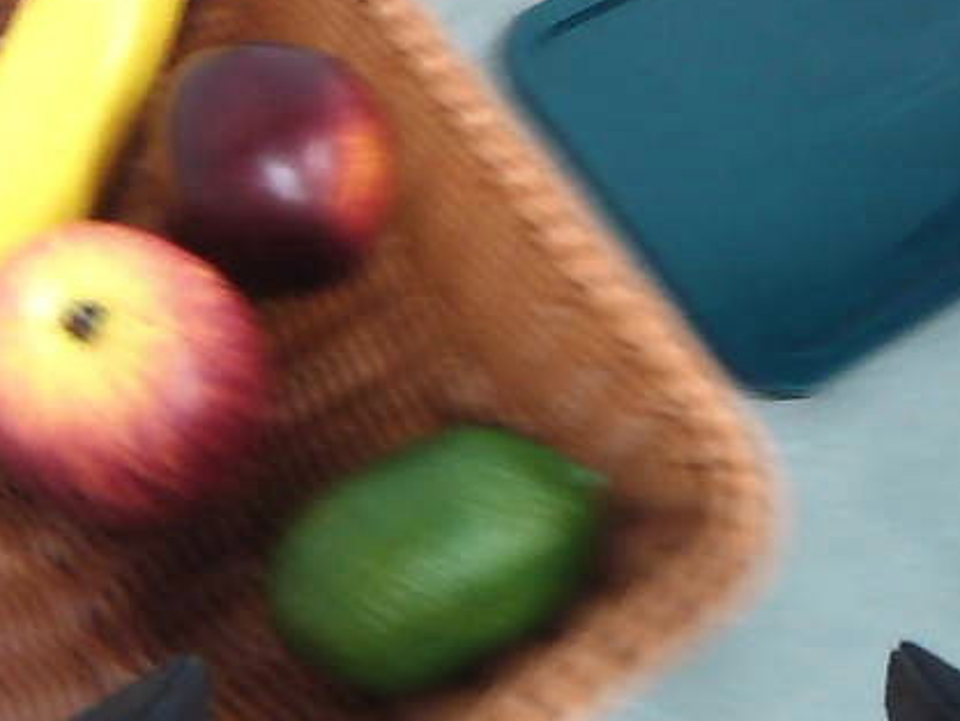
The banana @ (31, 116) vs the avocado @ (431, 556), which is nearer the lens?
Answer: The avocado.
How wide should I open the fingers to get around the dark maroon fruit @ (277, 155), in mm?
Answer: About 59 millimetres.
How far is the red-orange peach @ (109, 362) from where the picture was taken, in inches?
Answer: About 9.7 inches.
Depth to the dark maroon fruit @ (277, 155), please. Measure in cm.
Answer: About 28.0 centimetres.
